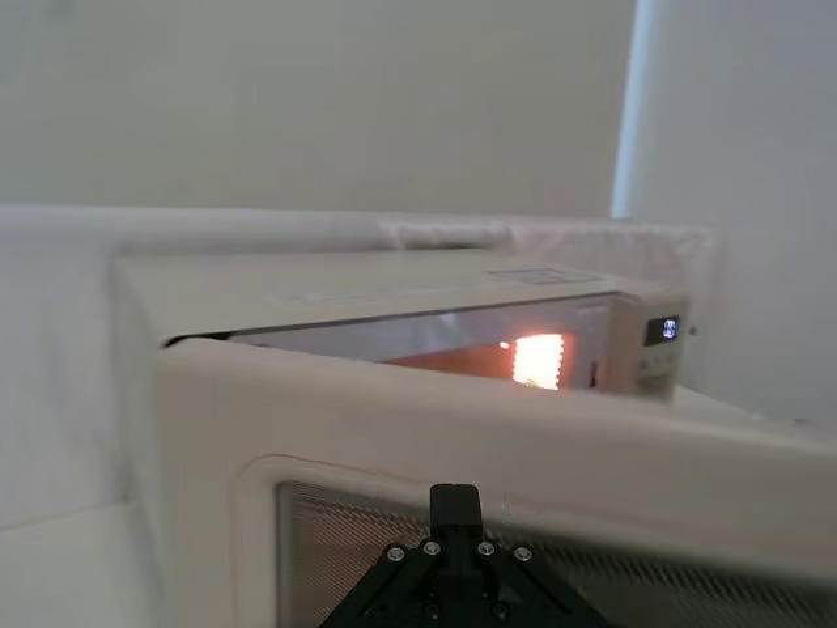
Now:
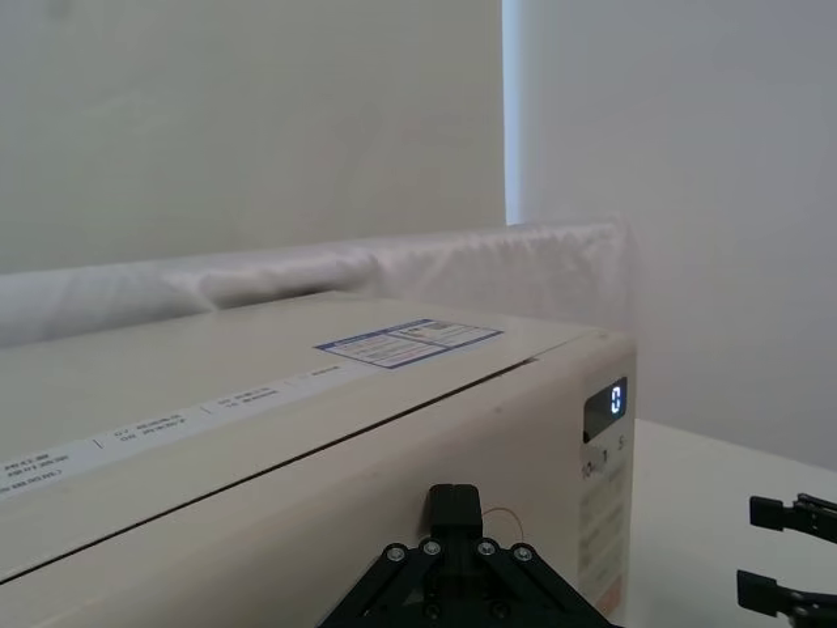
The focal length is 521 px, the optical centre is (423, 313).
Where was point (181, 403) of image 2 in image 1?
[430, 282]
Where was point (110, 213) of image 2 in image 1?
[332, 178]
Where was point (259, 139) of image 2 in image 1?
[431, 132]
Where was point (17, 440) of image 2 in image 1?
[364, 284]
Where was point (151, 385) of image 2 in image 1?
[405, 275]
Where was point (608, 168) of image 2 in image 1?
[711, 177]
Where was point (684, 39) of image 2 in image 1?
[798, 70]
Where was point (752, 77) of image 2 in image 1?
out of view
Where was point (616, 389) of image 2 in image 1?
[671, 322]
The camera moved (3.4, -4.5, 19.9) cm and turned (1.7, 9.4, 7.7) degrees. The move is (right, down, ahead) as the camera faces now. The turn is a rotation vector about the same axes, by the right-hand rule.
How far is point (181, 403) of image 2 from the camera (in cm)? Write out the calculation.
Same point in image 1: (430, 282)
Lens distortion: small
Corrected for the turn = (430, 282) rotated by (-1.7, -9.4, -7.7) degrees = (341, 302)
Shift in x = 341 - 181 = 160 px
Pixels from centre = 341 - 423 = -82 px
Depth = (focal length * move right - pixels from centre * move ahead) / shift = (521 * 3.4 - (-82) * 19.9) / 160 = (1771.4 - (-1631.8)) / 160 = 3403.2 / 160 = 21.3 cm
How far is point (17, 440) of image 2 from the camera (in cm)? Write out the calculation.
Same point in image 1: (364, 284)
Lens distortion: small
Corrected for the turn = (364, 284) rotated by (-1.7, -9.4, -7.7) degrees = (273, 313)
Shift in x = 273 - 17 = 256 px
Pixels from centre = 273 - 423 = -150 px
Depth = (focal length * move right - pixels from centre * move ahead) / shift = (521 * 3.4 - (-150) * 19.9) / 256 = (1771.4 - (-2985)) / 256 = 4756.4 / 256 = 18.6 cm
